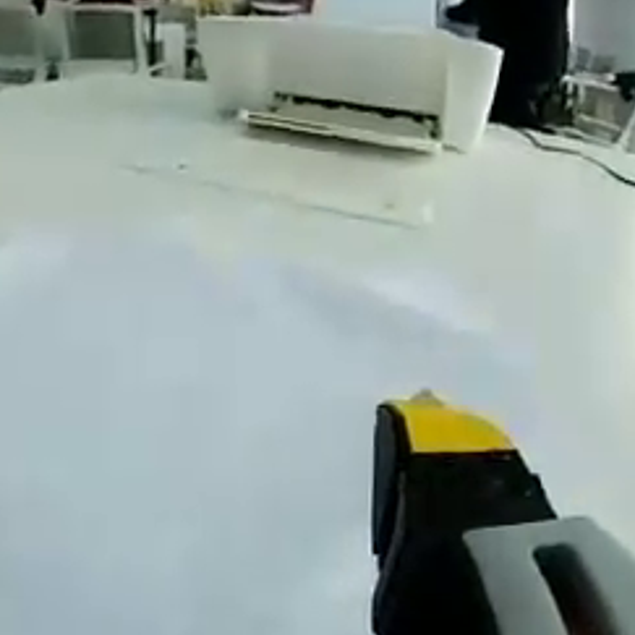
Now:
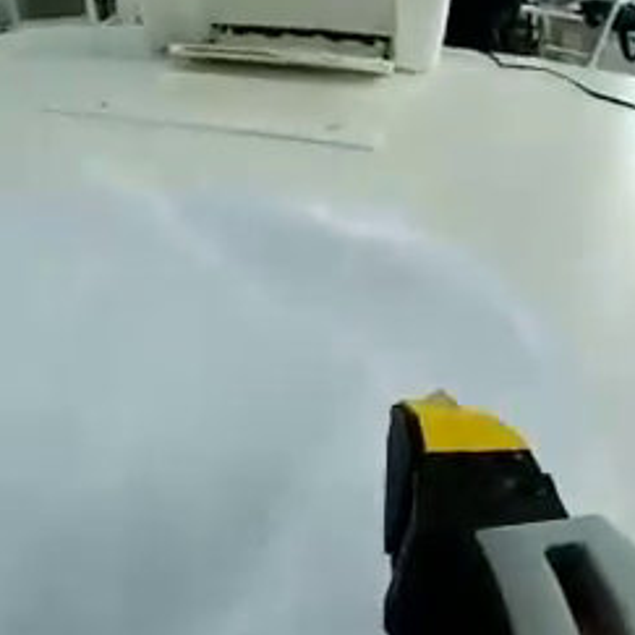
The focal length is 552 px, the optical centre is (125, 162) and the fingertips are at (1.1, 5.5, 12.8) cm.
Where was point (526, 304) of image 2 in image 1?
[550, 378]
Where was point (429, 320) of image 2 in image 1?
[466, 380]
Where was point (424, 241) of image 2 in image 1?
[464, 316]
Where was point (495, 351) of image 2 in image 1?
[518, 409]
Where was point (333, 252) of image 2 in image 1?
[380, 320]
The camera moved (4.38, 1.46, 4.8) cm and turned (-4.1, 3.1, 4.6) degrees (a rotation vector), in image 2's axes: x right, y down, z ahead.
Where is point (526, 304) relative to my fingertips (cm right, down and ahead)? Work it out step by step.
Same point in image 1: (550, 378)
Lens distortion: too large to triangulate
Depth by eye ≈ 17.5 cm
Right of the camera ≈ 16.3 cm
Down from the camera ≈ 5.8 cm
From the fingertips = (right, down, depth) - fingertips = (16.3, 5.8, 17.5) - (1.1, 5.5, 12.8) = (15.2, 0.3, 4.7) cm
Would closing now pinch that exact spot? no
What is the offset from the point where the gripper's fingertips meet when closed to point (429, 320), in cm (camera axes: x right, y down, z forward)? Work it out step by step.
Same point in image 1: (466, 380)
Lens distortion: too large to triangulate
Depth by eye ≈ 17.7 cm
Right of the camera ≈ 11.4 cm
Down from the camera ≈ 5.9 cm
From the fingertips = (right, down, depth) - fingertips = (11.4, 5.9, 17.7) - (1.1, 5.5, 12.8) = (10.3, 0.4, 4.9) cm
Would closing now pinch that exact spot? no
